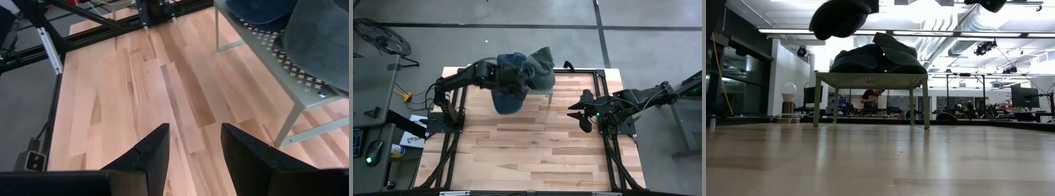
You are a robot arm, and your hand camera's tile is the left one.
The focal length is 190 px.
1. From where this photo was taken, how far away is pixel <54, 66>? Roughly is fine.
From the lens, pixel <54, 66> is about 25 inches away.
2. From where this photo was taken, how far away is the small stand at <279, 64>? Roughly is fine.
From the lens, the small stand at <279, 64> is about 11 inches away.
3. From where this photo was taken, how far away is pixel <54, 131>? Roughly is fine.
From the lens, pixel <54, 131> is about 19 inches away.
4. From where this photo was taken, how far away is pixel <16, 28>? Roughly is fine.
From the lens, pixel <16, 28> is about 111 inches away.
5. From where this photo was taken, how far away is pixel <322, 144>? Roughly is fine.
From the lens, pixel <322, 144> is about 13 inches away.
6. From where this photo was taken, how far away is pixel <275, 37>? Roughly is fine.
From the lens, pixel <275, 37> is about 12 inches away.
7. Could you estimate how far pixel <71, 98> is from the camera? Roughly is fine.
From the viewpoint of this photo, pixel <71, 98> is 21 inches away.
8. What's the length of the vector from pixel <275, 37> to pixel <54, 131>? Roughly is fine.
The distance of pixel <275, 37> from pixel <54, 131> is about 22 inches.
